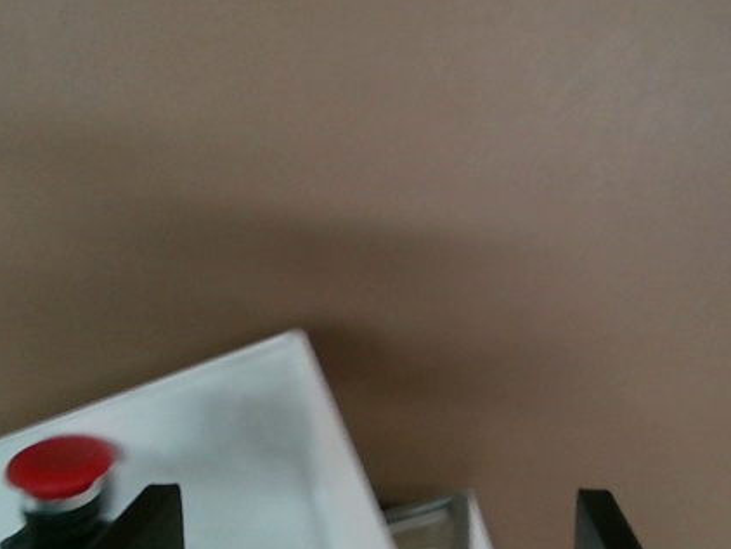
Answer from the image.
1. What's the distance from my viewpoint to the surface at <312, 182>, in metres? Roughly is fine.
about 0.42 metres
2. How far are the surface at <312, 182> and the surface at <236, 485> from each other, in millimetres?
about 195 millimetres
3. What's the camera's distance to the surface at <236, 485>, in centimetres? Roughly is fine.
about 29 centimetres
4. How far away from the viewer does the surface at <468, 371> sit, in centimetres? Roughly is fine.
about 42 centimetres
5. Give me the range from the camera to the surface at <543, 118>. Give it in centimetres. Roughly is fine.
about 39 centimetres
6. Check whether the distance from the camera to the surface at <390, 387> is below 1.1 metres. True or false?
true
